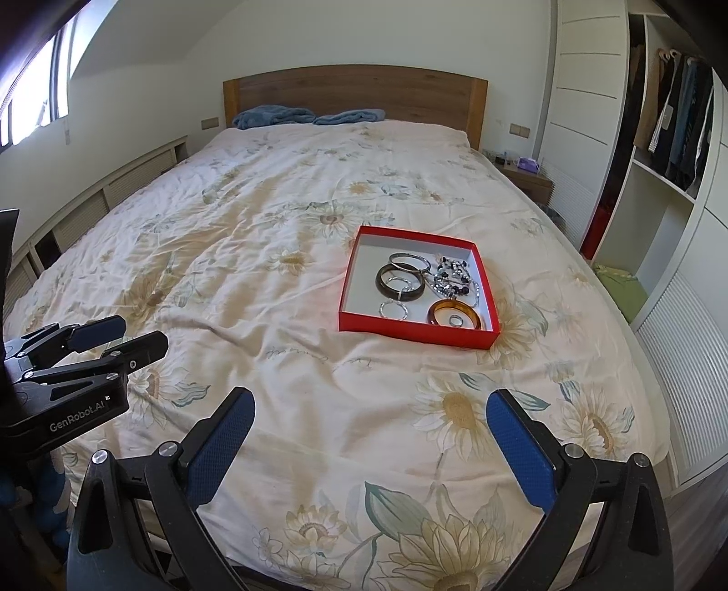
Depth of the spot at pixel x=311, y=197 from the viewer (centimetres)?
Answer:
65.4 centimetres.
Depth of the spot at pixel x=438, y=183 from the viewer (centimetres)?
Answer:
79.1 centimetres.
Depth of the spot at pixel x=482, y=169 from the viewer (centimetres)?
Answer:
101.2 centimetres.
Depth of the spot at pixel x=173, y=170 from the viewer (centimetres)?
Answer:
106.7 centimetres.
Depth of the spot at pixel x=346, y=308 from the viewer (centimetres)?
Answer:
38.5 centimetres.
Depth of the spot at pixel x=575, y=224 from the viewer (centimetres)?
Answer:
131.4 centimetres.
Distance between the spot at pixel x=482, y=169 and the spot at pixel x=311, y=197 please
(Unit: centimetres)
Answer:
78.0 centimetres.
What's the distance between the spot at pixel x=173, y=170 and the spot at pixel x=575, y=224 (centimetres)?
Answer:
230.6 centimetres.
